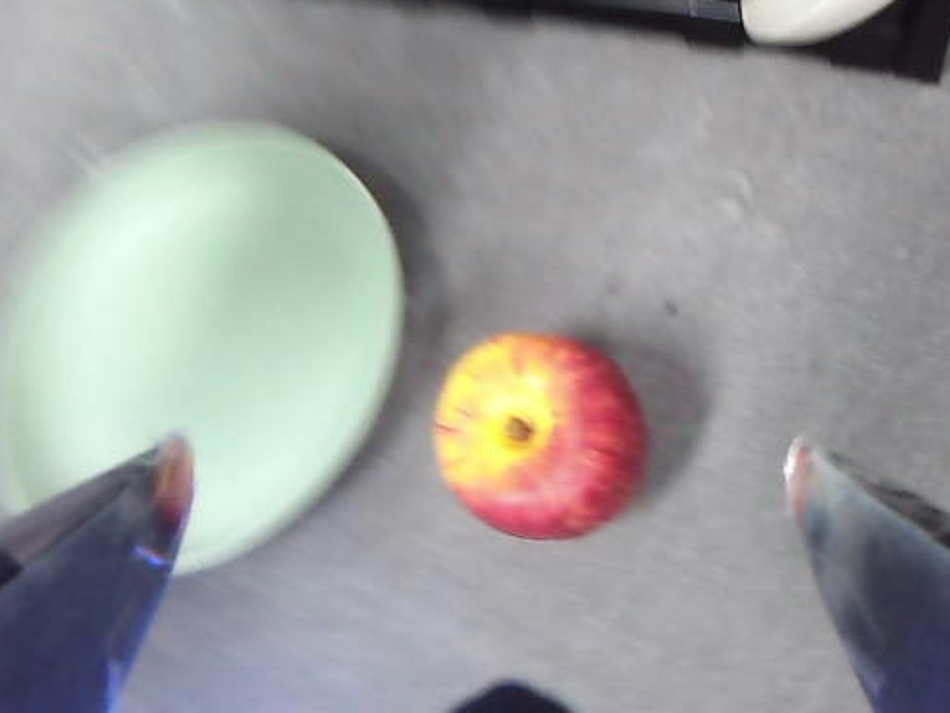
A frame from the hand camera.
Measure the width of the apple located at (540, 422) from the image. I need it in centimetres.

6.8

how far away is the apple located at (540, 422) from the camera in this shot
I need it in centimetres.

27.5

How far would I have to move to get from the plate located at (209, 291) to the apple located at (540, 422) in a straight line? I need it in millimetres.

197

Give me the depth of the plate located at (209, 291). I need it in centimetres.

40.1

